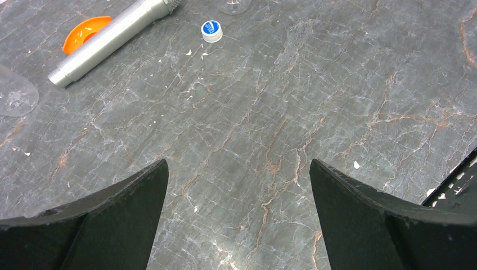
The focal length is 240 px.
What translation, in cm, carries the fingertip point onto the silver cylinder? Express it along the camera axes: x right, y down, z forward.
(-14.2, -20.6, 21.3)

